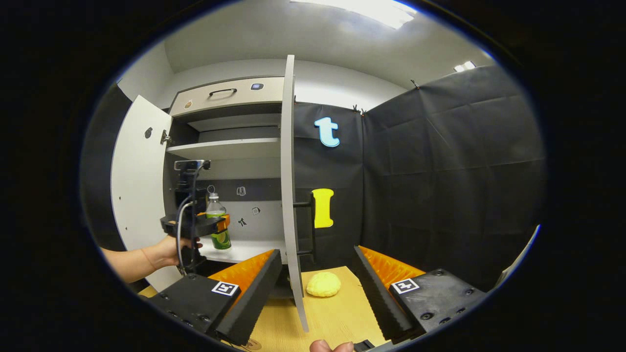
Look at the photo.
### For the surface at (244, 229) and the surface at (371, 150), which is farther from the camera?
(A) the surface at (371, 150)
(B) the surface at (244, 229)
(A)

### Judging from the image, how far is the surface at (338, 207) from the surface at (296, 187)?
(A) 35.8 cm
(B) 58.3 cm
(A)

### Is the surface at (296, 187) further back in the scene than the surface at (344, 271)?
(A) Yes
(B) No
(A)

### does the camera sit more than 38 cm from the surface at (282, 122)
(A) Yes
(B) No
(B)

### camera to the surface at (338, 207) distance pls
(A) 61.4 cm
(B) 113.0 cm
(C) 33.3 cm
(B)

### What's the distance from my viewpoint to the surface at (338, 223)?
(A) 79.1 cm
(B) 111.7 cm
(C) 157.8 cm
(B)

